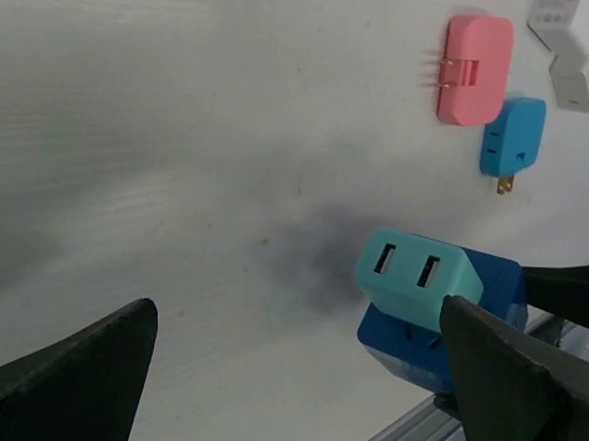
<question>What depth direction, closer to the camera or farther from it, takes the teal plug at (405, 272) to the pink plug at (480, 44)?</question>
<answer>farther</answer>
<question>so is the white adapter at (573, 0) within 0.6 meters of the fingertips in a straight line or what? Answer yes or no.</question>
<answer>yes</answer>
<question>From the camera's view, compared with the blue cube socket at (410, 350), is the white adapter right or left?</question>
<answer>right</answer>
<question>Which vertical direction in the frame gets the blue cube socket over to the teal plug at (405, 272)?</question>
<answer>up</answer>
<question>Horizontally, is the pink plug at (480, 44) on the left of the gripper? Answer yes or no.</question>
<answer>no</answer>
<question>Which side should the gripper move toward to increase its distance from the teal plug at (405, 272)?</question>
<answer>left</answer>
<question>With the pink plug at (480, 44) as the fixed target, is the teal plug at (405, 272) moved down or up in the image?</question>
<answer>up</answer>
